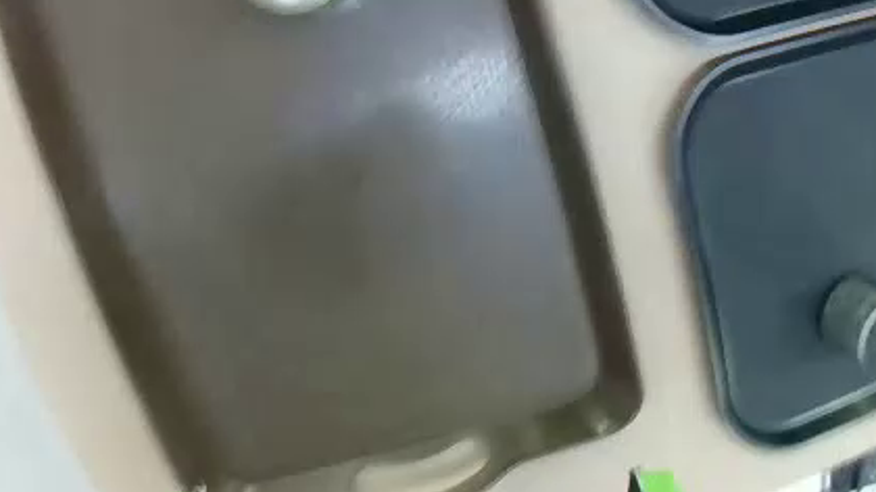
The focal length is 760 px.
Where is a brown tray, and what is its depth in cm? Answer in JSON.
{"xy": [334, 217], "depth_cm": 41.8}
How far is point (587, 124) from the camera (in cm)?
40.6
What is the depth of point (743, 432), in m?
0.46
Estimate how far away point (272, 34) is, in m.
0.39
